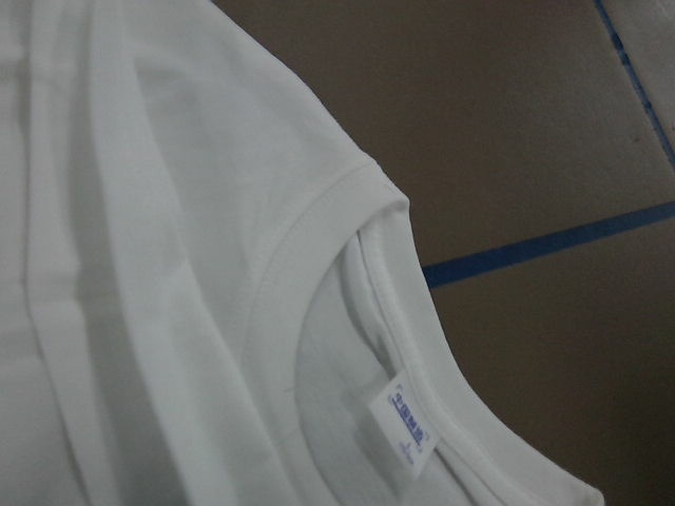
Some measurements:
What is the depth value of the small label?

18.4 cm.

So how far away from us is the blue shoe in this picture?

This image doesn't seem to have a blue shoe in it.

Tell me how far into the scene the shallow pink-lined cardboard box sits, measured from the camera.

I can't spot any shallow pink-lined cardboard box.

